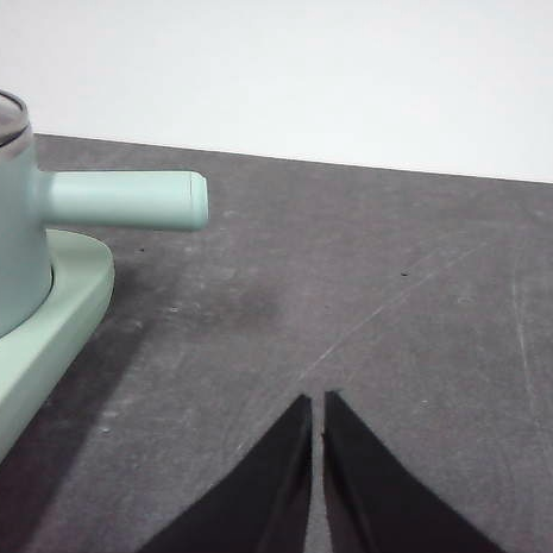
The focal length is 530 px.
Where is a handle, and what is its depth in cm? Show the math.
Location: (151, 199)
Edges: (39, 200), (206, 200)
Size in the image = 206 - 39 = 167 px
Real size ≈ 7.9 cm
Distance from the camera = focal length * real size / size in the image = 530 * 7.9 / 167 = 25.1 cm
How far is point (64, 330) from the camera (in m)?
0.275
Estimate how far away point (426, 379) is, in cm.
34.9
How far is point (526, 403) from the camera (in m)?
0.338
